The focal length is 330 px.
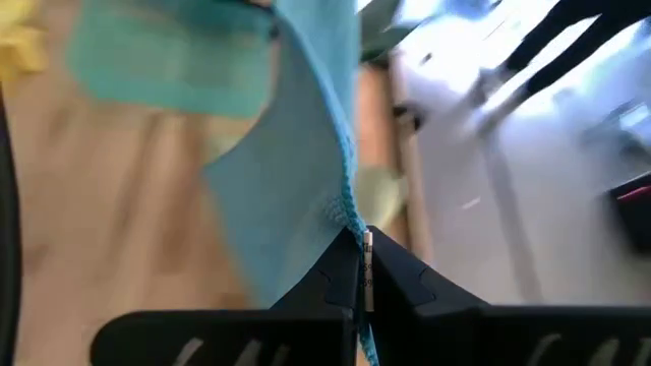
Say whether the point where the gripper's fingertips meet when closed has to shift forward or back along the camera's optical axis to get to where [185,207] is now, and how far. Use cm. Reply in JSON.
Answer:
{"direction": "forward", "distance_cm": 33.1}

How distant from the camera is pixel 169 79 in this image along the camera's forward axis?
0.52m

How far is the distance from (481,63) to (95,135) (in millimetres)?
2870

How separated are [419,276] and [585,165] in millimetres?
3167

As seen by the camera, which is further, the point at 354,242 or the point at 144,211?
the point at 144,211

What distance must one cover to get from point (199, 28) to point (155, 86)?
0.15 metres

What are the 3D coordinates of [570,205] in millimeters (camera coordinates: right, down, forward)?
(1656, 153, 2269)

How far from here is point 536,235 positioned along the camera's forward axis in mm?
2017

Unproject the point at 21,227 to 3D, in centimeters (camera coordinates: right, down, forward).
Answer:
(-34.5, 4.8, 36.4)

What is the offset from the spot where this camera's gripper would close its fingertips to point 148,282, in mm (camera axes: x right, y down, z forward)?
(-227, 98, 278)

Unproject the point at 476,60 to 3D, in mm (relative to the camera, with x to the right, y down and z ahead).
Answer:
(1178, -1001, 2662)

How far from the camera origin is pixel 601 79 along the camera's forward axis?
311.3cm

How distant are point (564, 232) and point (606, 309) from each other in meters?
2.57

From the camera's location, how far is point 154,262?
0.40 meters

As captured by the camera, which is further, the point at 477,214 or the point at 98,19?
the point at 477,214

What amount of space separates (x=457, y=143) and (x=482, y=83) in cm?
73.4

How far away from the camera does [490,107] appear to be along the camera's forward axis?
95.96 inches

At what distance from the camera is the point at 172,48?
0.54m

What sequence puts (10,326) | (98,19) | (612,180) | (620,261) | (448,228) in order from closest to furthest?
(10,326) → (98,19) → (448,228) → (620,261) → (612,180)

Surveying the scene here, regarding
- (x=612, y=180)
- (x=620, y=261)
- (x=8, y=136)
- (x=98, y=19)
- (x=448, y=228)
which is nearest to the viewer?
(x=8, y=136)

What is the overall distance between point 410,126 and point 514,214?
1.72 metres

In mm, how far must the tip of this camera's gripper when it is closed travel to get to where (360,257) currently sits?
24

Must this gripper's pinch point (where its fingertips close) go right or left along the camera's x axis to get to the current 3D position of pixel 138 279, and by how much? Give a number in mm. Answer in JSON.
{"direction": "left", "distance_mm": 237}

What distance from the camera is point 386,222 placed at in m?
0.52

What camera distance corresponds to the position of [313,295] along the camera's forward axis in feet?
0.21

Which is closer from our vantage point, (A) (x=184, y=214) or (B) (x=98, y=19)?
(A) (x=184, y=214)

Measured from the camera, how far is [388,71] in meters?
0.72
